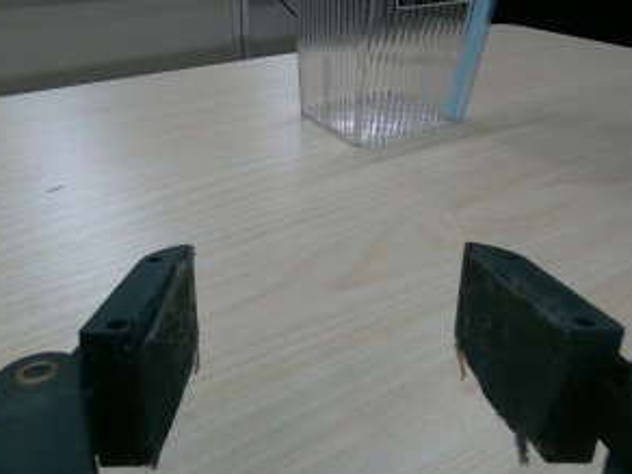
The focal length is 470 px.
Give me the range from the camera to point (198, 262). Roughly 8.1 in.
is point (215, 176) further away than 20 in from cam No.
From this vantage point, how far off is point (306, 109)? Roughly 13.7 in.
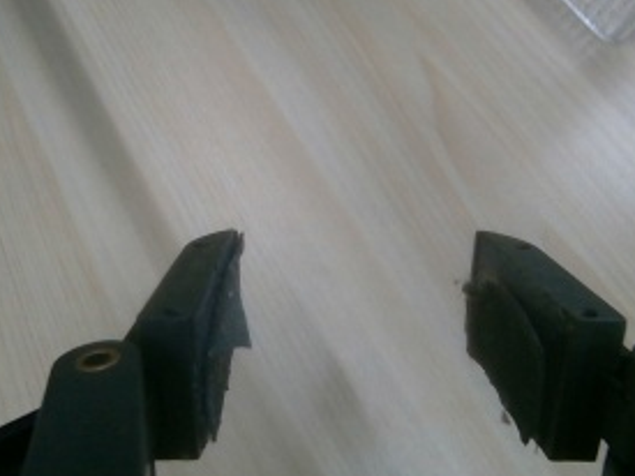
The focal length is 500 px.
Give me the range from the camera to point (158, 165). Roughly 6.6 in.
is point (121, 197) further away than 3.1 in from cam Yes.
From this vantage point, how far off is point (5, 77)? Roughly 6.7 in.
